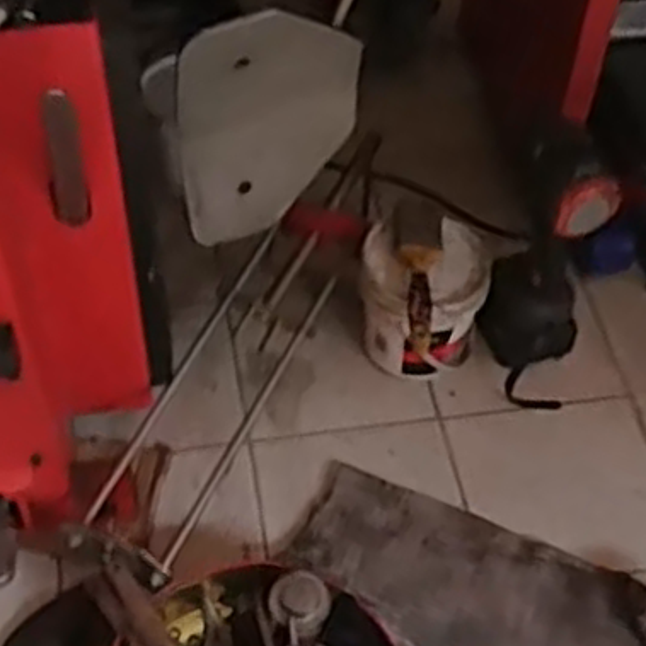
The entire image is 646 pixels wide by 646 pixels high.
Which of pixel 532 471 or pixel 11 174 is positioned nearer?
pixel 11 174

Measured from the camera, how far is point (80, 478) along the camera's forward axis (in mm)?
1014

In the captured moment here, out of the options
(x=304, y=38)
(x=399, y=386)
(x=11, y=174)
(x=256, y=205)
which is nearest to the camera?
(x=11, y=174)

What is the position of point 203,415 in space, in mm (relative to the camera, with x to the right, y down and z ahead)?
(-123, 95, 1118)

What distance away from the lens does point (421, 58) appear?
1444 millimetres

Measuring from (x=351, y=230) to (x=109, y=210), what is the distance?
33.8cm

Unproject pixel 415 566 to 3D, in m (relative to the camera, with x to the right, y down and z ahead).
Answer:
(0.084, 0.222, 0.991)

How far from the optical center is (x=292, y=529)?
1.037 metres

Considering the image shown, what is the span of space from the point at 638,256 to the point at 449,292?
0.270 m

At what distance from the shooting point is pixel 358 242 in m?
1.144

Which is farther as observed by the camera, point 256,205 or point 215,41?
point 256,205

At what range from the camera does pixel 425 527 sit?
3.311 feet

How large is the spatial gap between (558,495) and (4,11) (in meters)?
0.673

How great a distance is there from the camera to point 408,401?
1.137 metres

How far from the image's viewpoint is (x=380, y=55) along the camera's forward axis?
57.53 inches

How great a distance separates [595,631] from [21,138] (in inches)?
25.09

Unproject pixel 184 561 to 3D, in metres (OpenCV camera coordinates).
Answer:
(-0.120, 0.208, 0.935)

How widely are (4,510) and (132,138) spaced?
0.357 meters

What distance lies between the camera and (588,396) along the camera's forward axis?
1140 mm

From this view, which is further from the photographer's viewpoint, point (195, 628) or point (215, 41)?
point (195, 628)

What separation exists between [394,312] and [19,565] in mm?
431

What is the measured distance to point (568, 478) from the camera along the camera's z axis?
43.02 inches

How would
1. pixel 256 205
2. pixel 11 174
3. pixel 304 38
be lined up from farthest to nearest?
pixel 256 205 > pixel 304 38 > pixel 11 174
